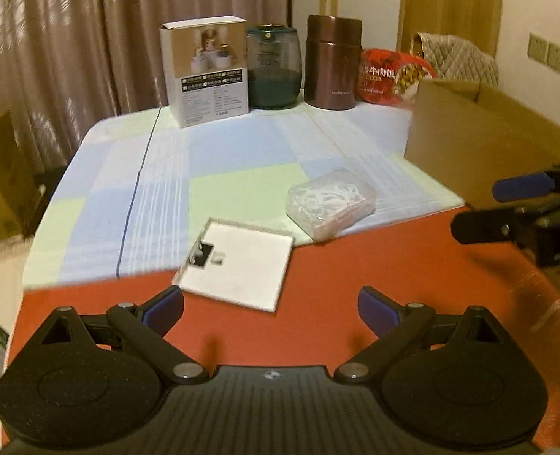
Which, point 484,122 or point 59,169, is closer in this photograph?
point 484,122

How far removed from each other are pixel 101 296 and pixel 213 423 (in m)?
0.231

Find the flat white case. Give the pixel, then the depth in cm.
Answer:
[237, 264], 24.9 cm

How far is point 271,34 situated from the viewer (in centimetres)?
41.6

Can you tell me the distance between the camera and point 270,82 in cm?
47.8

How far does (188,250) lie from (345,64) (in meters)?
0.453

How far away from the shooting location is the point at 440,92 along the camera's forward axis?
0.953ft

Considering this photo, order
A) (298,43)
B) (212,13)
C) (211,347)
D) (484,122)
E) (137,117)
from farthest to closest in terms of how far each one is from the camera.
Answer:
(212,13), (137,117), (298,43), (484,122), (211,347)

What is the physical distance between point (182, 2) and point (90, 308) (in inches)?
53.46

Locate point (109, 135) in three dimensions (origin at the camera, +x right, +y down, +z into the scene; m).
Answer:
(-0.322, -0.172, 0.448)

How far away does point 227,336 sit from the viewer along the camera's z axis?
7.93 inches

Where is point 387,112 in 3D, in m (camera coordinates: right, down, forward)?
(0.231, -0.245, 0.542)

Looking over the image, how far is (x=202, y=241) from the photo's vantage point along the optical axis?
0.877 feet

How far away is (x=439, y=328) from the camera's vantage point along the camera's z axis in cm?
8.4

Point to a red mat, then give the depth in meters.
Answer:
(355, 275), 0.246 meters

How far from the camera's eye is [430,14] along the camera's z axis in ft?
1.737

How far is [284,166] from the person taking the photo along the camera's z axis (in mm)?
372

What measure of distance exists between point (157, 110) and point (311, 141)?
35.2 cm

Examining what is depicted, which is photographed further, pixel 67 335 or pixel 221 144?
pixel 221 144
